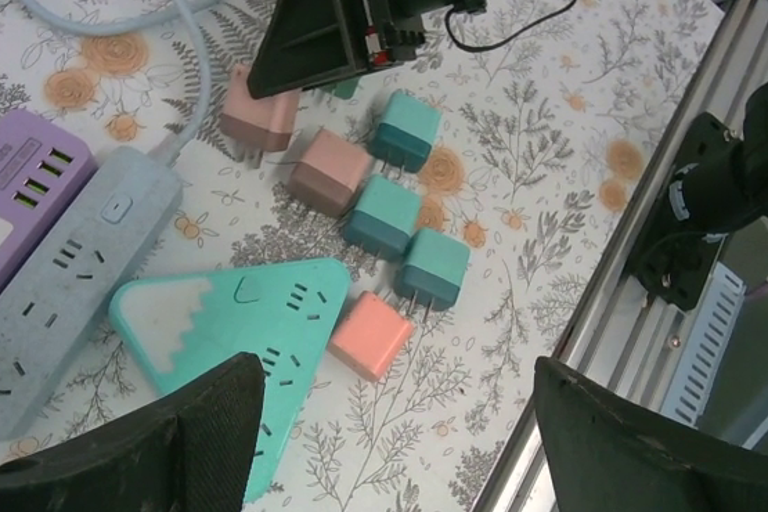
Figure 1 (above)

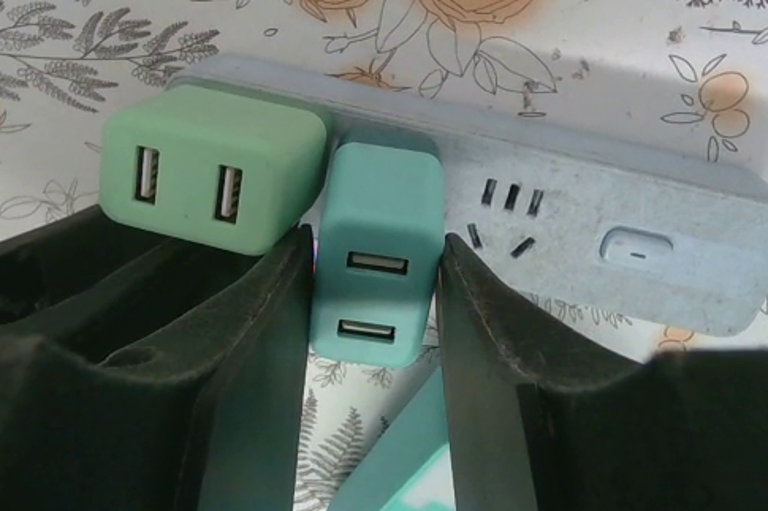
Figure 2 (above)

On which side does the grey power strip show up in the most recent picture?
right
